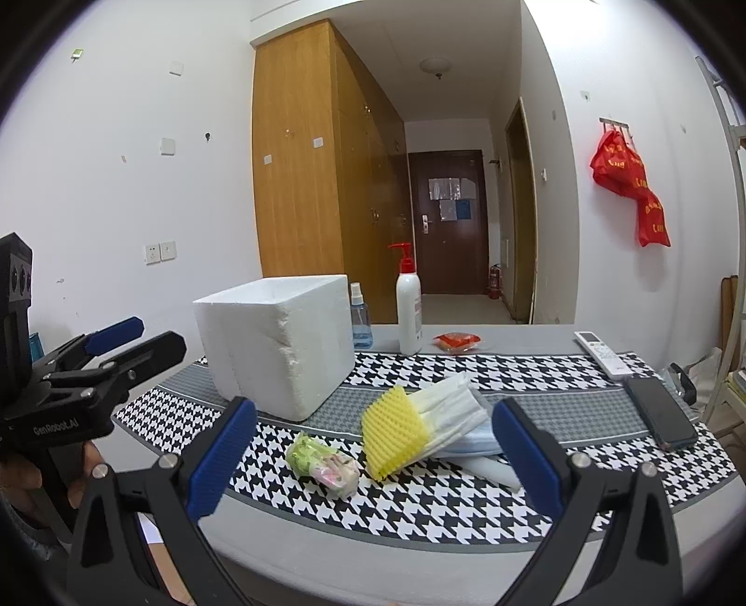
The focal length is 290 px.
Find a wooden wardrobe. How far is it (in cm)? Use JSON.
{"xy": [327, 133], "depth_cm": 136.9}
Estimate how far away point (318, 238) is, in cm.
158.6
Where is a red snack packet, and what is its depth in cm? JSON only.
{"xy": [452, 341], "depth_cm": 50.7}
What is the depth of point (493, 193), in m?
3.378
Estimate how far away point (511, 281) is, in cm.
286.2
